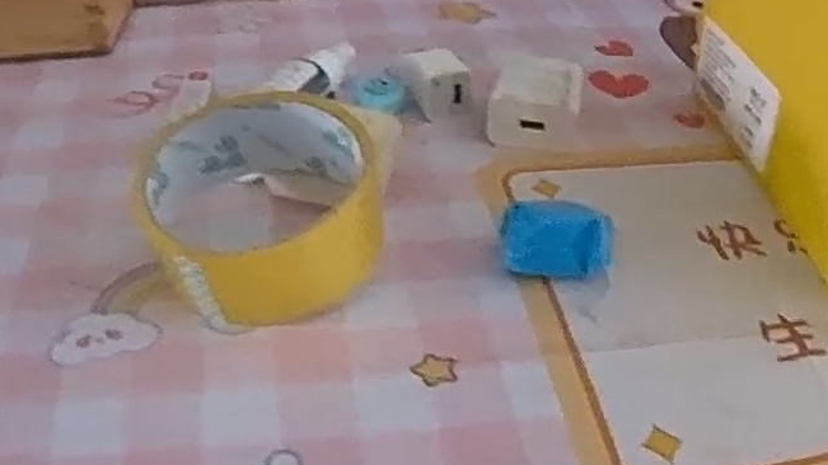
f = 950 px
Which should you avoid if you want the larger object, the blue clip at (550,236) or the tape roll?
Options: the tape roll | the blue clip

the blue clip

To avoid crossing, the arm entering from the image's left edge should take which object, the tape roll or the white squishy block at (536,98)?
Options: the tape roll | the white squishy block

the tape roll

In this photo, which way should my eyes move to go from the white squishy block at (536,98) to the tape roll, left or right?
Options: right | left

left

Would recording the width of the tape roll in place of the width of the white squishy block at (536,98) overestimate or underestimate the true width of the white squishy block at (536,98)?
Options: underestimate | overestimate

overestimate

